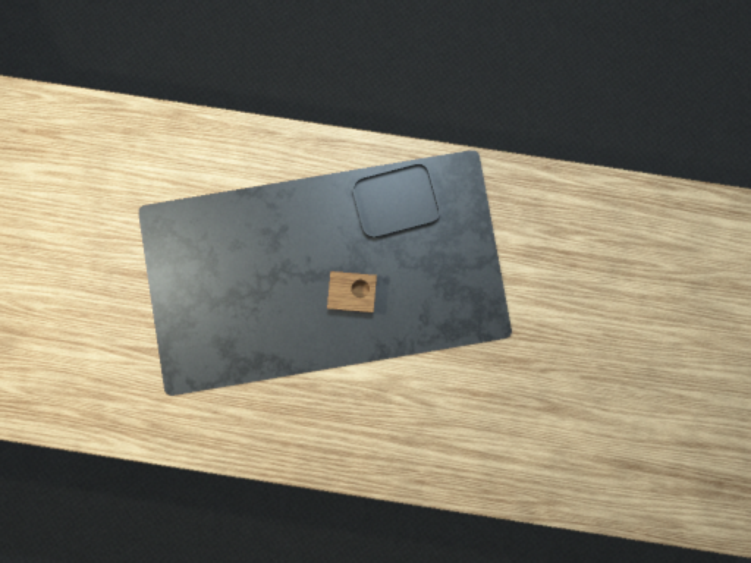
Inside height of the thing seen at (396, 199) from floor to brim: 1 cm
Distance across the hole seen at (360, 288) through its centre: 3 cm
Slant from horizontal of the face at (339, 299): 0 degrees
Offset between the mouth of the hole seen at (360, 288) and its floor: 2 cm
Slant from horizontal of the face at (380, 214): 0 degrees
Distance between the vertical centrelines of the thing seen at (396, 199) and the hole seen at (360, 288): 17 cm
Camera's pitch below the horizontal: 86 degrees
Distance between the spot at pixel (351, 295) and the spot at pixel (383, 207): 17 cm
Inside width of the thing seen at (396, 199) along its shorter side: 10 cm
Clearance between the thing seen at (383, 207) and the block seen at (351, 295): 7 cm
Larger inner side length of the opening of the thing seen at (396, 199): 13 cm
